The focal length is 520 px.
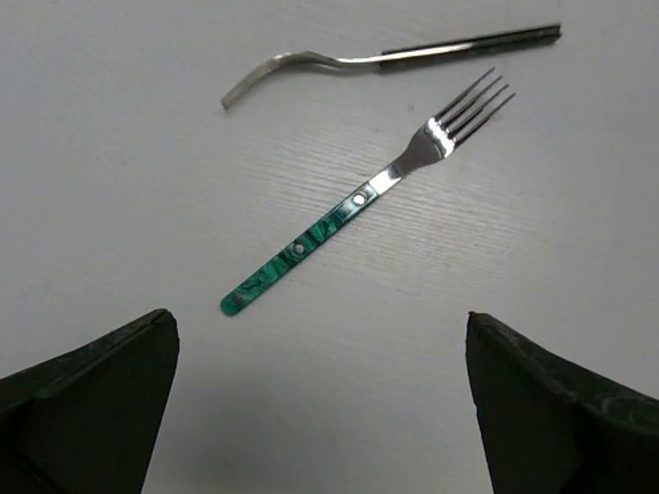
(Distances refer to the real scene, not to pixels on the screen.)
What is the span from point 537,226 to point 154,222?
0.773 ft

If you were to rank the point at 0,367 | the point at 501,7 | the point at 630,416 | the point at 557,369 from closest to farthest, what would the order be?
1. the point at 630,416
2. the point at 557,369
3. the point at 0,367
4. the point at 501,7

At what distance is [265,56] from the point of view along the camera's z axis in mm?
327

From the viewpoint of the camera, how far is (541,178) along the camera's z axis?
325 millimetres

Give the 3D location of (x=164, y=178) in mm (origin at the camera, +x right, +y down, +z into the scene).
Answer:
(-101, -42, 321)

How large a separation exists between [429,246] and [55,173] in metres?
0.233

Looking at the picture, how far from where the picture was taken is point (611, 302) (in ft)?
1.051

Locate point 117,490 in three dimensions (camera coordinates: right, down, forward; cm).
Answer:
(-4.5, 5.2, 11.0)

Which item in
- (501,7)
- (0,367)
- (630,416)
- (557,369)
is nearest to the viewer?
(630,416)

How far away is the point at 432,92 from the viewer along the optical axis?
32.8cm

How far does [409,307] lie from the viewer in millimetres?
318

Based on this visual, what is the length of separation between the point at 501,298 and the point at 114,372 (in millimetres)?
259

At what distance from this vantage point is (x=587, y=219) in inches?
12.76

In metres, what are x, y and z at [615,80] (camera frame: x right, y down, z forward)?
(0.183, -0.107, 0.331)

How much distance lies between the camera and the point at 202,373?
1.025 ft

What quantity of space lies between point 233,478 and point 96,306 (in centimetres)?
13.3

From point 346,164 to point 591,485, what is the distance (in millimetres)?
266

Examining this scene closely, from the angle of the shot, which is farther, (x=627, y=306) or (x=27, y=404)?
(x=627, y=306)

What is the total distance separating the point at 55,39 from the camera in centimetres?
32.6

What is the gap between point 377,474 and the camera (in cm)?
31.0

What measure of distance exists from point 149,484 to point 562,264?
28.6 centimetres

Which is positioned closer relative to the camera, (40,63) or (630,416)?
(630,416)

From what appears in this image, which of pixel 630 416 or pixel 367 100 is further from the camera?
pixel 367 100
